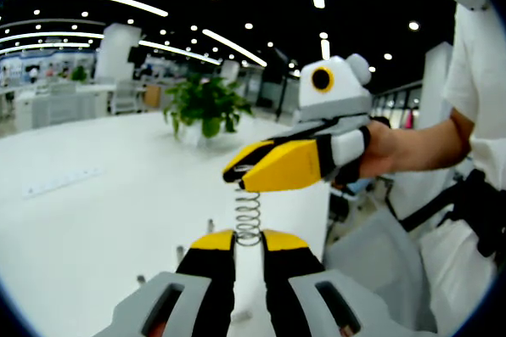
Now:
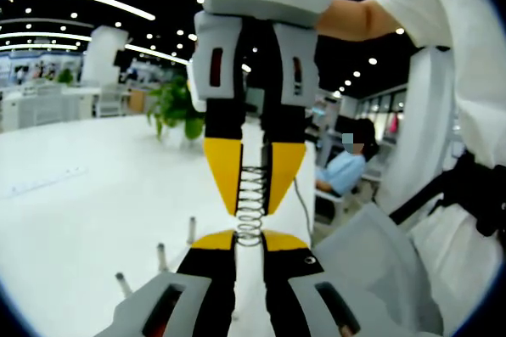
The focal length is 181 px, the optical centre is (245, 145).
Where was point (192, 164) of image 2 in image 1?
[209, 163]
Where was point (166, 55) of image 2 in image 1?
[181, 50]
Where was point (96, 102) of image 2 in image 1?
[111, 98]
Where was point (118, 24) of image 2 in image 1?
[130, 21]
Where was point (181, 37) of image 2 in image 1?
[195, 33]
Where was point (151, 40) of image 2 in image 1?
[165, 36]
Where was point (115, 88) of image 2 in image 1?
[130, 84]
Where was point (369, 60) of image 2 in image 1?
[384, 55]
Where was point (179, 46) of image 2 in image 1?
[193, 41]
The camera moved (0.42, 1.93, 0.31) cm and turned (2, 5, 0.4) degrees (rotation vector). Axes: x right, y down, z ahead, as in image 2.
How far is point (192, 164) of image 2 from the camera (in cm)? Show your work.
Match in image 1: (209, 163)
Lens distortion: small
With the camera's turn undone = (209, 163) rotated by (-2, -5, -0.4) degrees = (192, 170)
Shift in y = 170 - 164 = 6 px, too small to triangulate
Depth by eye ≈ 60.2 cm
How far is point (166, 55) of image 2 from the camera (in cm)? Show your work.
Match in image 1: (181, 50)
Lens distortion: too large to triangulate
Depth by eye ≈ 498.7 cm
